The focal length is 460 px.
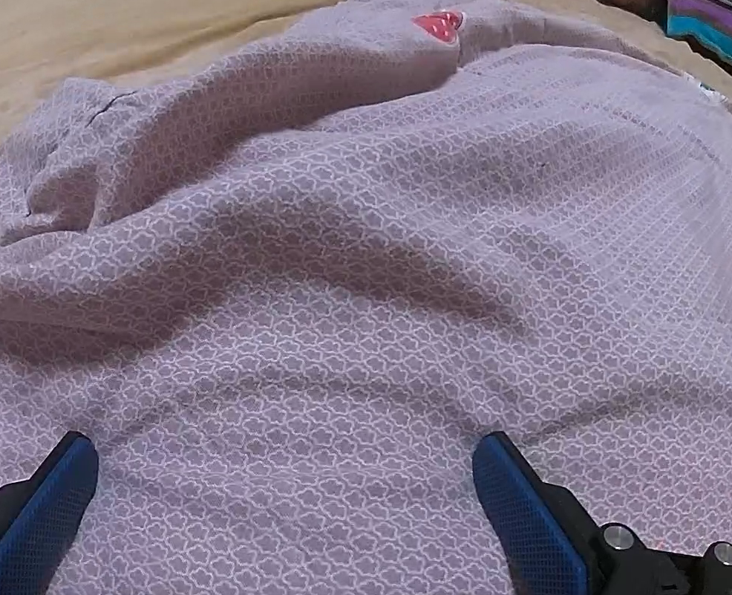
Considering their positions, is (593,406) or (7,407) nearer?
(7,407)

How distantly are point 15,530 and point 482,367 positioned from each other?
0.109m

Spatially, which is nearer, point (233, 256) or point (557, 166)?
point (233, 256)

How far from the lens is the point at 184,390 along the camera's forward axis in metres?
0.099

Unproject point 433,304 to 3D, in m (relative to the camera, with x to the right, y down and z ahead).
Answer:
(0.018, 0.002, 0.120)

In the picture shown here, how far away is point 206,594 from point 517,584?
6.4cm

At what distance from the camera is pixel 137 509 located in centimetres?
7.9

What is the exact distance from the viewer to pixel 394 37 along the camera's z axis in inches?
7.44

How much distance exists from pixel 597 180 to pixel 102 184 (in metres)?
0.172

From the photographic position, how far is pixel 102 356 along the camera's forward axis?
10.0 cm

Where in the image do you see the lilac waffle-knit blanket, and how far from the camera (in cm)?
[321, 287], 11.6 cm

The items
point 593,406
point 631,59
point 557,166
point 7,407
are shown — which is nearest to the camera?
point 7,407

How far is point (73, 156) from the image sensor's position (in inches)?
4.47

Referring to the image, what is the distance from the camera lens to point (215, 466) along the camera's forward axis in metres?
0.089

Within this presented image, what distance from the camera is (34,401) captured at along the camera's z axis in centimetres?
8.8

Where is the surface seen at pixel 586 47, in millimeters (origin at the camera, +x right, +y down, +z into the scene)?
(199, -210, 318)

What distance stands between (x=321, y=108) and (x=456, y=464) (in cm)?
12.7

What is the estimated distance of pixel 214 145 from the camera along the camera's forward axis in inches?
5.05
